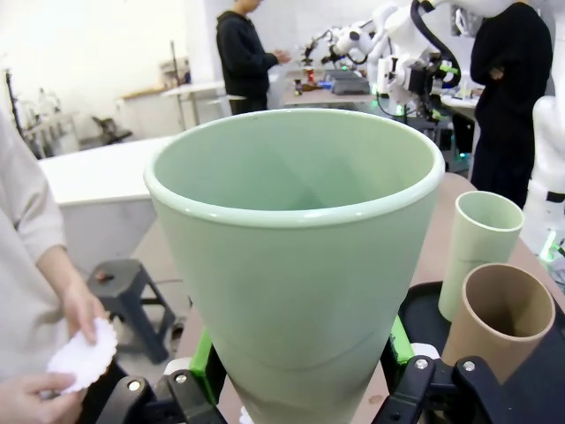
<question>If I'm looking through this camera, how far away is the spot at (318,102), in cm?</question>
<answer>172.0 cm</answer>
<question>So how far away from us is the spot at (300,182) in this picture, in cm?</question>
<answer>12.4 cm</answer>
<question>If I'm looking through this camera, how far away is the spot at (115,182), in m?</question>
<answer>0.961 m</answer>
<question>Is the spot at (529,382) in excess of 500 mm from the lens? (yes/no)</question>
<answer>No</answer>
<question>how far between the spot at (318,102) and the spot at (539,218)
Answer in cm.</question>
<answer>135.9 cm</answer>
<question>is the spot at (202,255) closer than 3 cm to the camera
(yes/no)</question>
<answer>No</answer>
